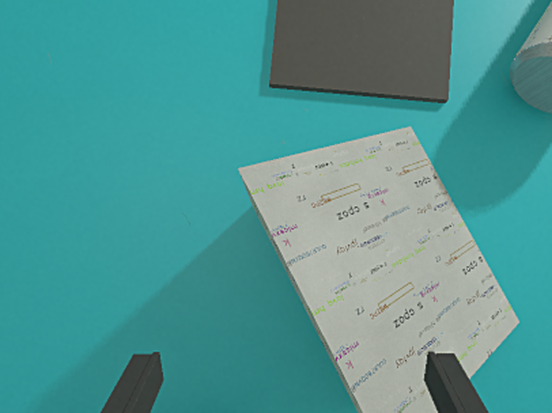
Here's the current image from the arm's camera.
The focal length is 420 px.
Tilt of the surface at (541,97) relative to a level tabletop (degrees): 90 degrees
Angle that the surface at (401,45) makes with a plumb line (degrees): 90 degrees
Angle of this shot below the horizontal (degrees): 79 degrees
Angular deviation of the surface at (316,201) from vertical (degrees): 54 degrees
